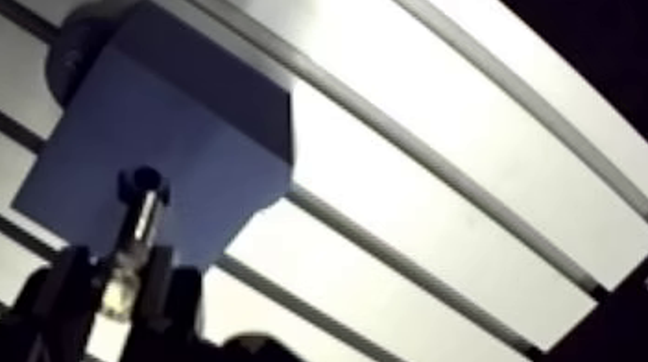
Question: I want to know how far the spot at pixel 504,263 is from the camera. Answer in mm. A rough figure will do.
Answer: 343 mm

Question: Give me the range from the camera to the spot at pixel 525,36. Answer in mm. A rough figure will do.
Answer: 290 mm

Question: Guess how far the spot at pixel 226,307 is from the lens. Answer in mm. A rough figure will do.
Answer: 349 mm

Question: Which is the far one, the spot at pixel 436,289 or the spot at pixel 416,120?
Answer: The spot at pixel 436,289

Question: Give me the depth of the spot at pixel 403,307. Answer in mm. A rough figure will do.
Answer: 353 mm

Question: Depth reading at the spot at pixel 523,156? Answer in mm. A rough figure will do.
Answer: 317 mm

